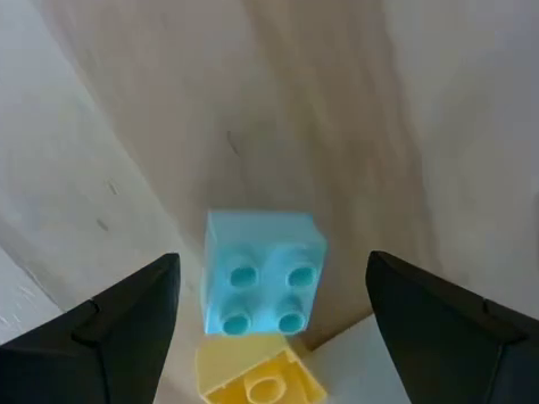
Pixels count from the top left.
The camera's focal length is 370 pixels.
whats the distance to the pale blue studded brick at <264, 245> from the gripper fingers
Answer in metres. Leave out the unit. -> 0.016
